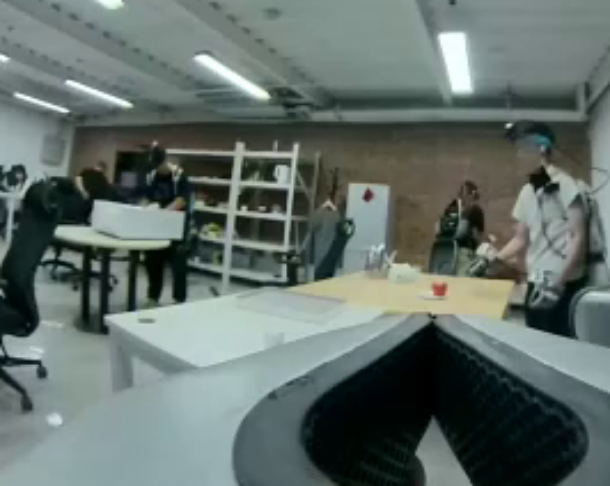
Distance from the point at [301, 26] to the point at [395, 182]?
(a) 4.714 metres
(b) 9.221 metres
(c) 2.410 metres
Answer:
(c) 2.410 metres
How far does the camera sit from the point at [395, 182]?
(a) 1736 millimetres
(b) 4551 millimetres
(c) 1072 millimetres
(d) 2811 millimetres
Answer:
(b) 4551 millimetres
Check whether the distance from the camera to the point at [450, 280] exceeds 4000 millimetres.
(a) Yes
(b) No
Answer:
(b) No
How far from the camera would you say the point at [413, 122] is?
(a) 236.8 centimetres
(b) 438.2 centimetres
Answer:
(b) 438.2 centimetres
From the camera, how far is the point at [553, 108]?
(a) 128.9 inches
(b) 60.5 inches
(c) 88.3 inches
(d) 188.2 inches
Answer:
(a) 128.9 inches
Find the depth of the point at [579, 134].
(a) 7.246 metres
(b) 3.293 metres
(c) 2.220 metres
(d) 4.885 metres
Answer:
(b) 3.293 metres
